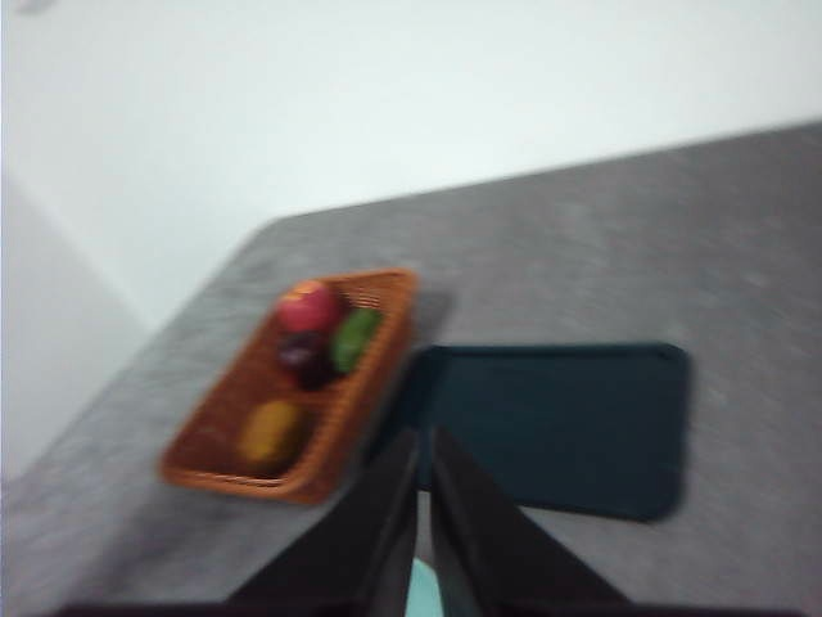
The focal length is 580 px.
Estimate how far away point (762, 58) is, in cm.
64.3
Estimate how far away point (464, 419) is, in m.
0.523
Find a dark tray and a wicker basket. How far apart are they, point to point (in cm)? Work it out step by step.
Dark tray: pixel (574, 427), depth ~ 46.9 cm
Wicker basket: pixel (201, 459), depth ~ 57.8 cm
Offset in the image plane ~ 34.7 cm
Depth offset = 57.8 - 46.9 = 10.9 cm
Straight-line distance = sqrt(offset in the image plane**2 + depth offset**2) = sqrt(34.7**2 + 10.9**2) = 36.4 cm
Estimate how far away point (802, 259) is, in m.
0.517
